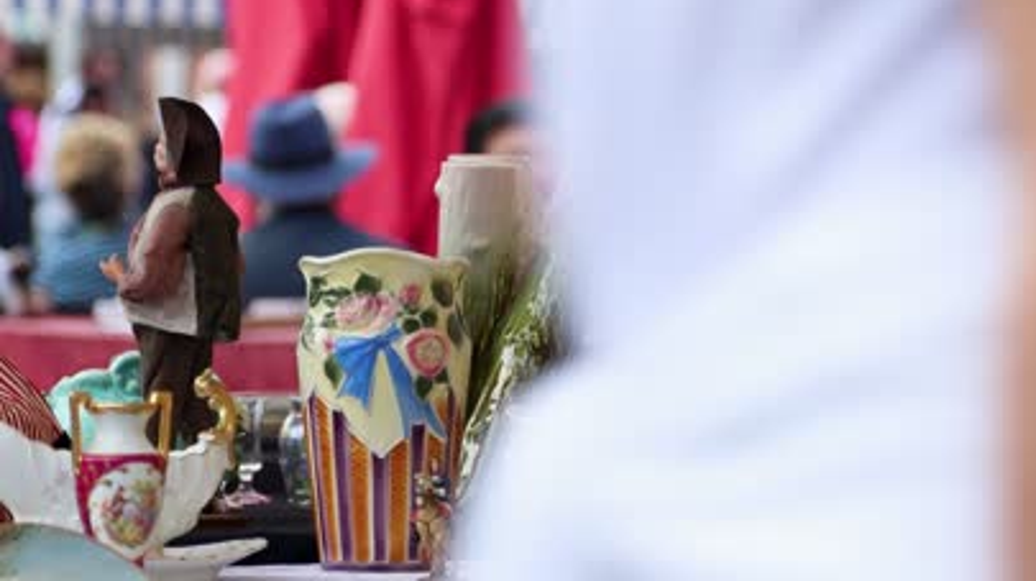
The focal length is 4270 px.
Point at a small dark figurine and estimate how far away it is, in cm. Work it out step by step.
Position in the image: (182, 267)
Edge pixels: (177, 436), (185, 101)
Size in the image = sqrt((185 - 177)^2 + (436 - 101)^2) = 335 px
Physical size ≈ 26.9 cm
Distance from the camera = focal length * physical size / size in the image = 4270 * 26.9 / 335 = 342.9 cm
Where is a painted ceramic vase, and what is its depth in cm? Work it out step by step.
Position in the image: (382, 400)
Edge pixels: (372, 569), (387, 249)
Size in the image = sqrt((387 - 372)^2 + (569 - 249)^2) = 320 px
Physical size ≈ 25.1 cm
Distance from the camera = focal length * physical size / size in the image = 4270 * 25.1 / 320 = 334.9 cm
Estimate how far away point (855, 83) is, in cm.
185.2
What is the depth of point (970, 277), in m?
1.824
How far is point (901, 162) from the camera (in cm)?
184.0
